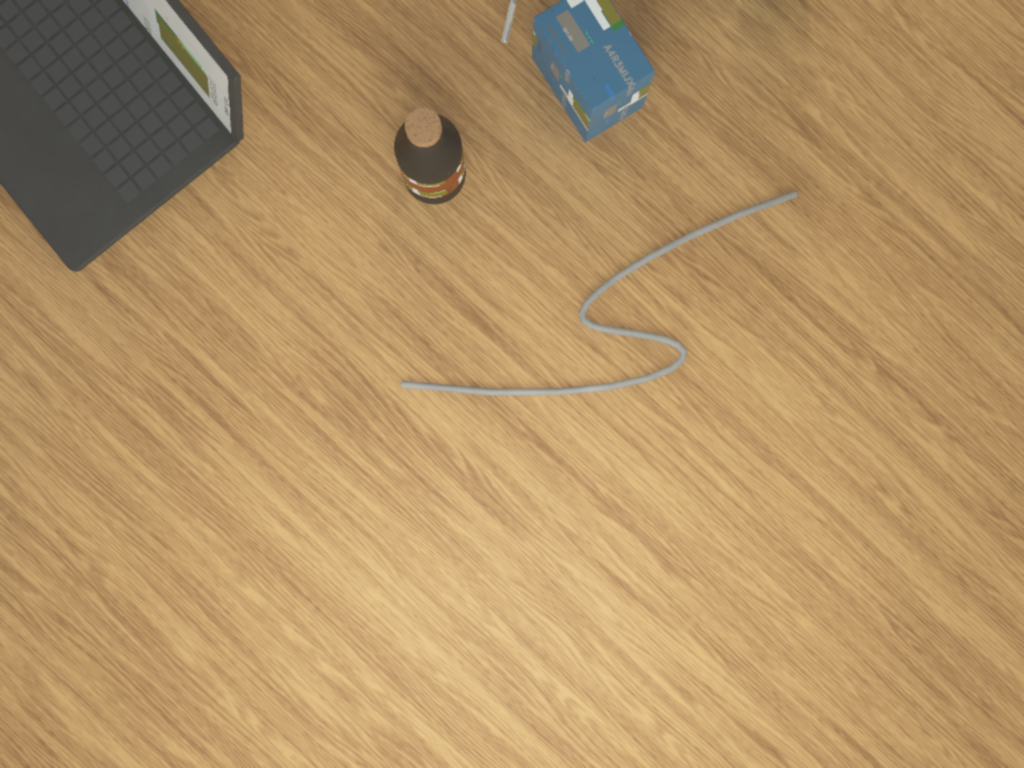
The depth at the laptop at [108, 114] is 5.9 feet.
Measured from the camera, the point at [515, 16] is 5.9 feet away.
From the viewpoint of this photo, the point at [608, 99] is 5.4 feet away.
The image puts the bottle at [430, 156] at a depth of 5.3 feet.
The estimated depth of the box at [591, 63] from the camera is 5.4 feet.
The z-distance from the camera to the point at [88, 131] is 5.9 feet.
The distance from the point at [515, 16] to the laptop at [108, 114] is 1.3 feet.
